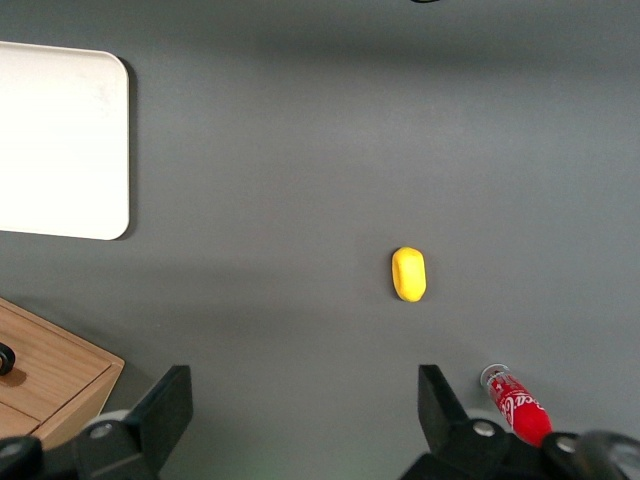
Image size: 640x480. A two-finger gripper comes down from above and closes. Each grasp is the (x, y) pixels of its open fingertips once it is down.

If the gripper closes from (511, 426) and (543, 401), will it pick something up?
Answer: Yes

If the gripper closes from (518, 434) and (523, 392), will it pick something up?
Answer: Yes

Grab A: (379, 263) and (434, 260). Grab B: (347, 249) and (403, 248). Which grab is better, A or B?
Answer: A

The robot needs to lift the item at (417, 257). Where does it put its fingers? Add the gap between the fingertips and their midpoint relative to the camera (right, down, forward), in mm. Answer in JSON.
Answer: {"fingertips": [[385, 273], [427, 270]], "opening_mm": 63, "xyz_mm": [123, 47, 578]}

